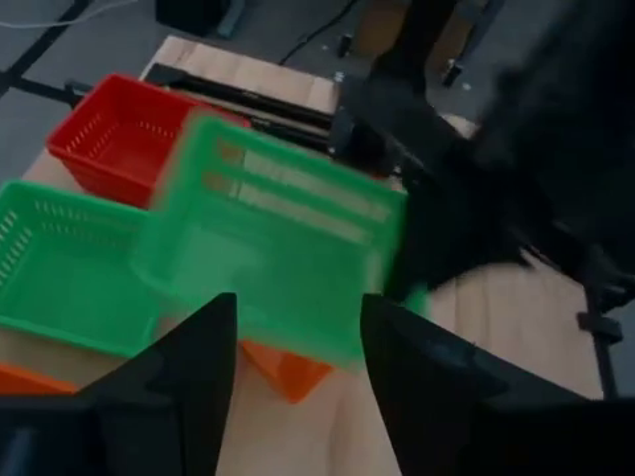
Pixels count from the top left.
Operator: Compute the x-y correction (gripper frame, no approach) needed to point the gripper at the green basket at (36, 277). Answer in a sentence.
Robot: In the gripper's frame, pointing the fingers straight at the green basket at (36, 277) calls for a shift of 211 millimeters to the left and 98 millimeters down.
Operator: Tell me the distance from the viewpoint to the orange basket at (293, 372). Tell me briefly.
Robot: 502 millimeters or so.
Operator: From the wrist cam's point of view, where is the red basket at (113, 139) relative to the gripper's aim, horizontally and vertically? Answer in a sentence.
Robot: Move the gripper 183 millimeters to the left and 1 millimeter up.
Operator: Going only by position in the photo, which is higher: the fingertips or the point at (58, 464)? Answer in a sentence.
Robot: The fingertips are higher in the photo.
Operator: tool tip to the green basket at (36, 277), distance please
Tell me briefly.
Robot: About 333 millimeters straight-line.
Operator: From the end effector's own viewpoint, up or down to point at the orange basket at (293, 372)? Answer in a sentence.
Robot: It's down.
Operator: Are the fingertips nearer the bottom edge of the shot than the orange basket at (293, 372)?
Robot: No.
